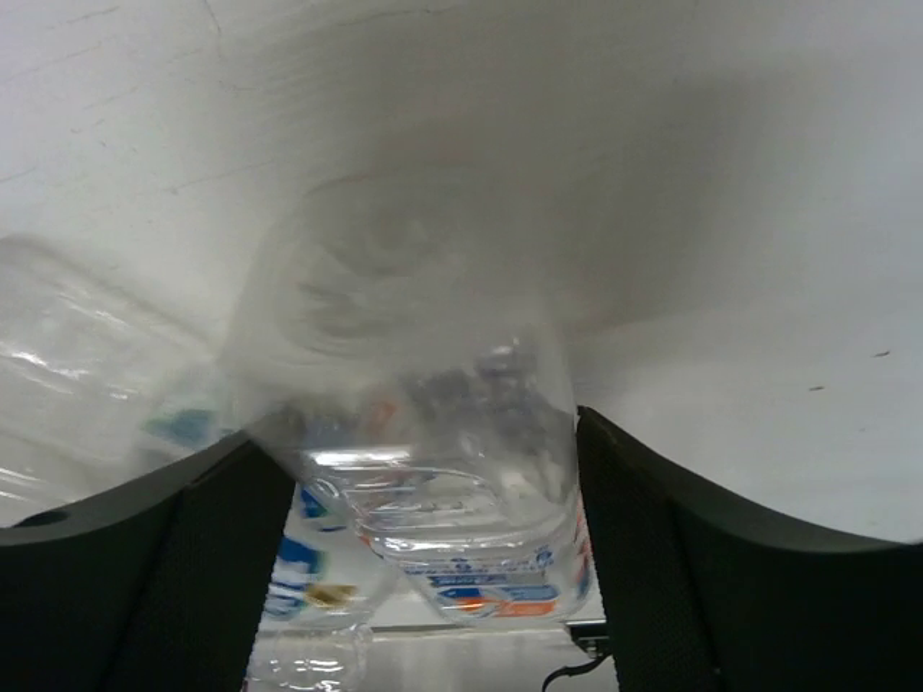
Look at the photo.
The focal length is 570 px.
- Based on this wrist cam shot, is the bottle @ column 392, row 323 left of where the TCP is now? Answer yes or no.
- Yes.
